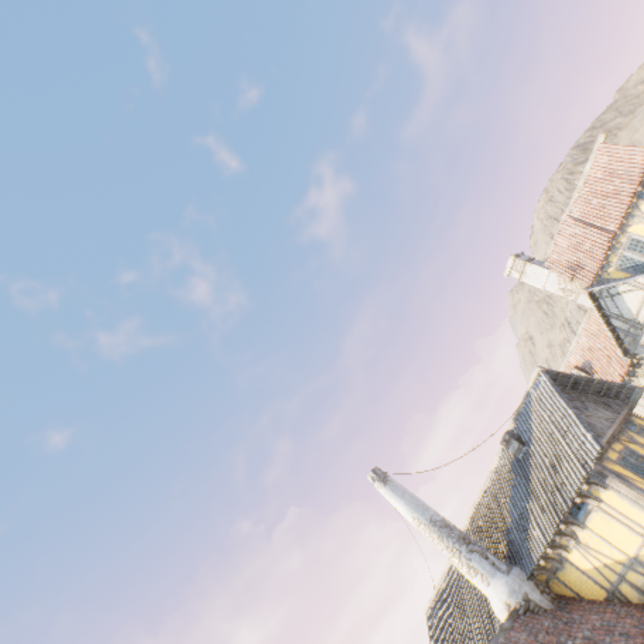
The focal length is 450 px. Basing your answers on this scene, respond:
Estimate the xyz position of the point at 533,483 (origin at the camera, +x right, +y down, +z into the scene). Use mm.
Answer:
(7413, 5490, 16024)

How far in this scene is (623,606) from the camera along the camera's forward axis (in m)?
13.6

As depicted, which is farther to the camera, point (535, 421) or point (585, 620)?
point (535, 421)

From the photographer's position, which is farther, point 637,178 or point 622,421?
point 637,178

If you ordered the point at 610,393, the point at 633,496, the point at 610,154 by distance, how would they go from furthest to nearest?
the point at 610,154 → the point at 610,393 → the point at 633,496

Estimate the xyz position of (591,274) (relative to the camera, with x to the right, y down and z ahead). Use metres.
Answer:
(13.58, -2.48, 22.33)

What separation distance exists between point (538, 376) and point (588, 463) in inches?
166

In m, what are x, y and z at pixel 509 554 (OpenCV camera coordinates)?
(6.74, 8.11, 16.60)

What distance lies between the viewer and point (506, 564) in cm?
1583

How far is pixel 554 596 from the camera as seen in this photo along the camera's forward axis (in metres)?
14.9

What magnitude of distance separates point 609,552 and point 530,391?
5559mm

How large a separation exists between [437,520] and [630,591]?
5861 millimetres

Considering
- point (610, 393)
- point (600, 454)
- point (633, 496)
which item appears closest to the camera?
point (633, 496)

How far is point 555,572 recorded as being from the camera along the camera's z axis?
15085mm

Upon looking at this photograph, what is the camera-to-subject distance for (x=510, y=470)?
17.7m

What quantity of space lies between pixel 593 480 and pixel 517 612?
4831 mm

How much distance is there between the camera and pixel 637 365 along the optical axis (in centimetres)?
2266

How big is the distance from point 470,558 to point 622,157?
19590mm

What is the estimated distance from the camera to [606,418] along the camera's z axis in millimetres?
16267

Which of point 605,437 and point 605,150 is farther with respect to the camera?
point 605,150

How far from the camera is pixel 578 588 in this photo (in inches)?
578

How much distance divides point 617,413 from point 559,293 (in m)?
10.2

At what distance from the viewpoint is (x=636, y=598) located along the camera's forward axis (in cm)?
1358
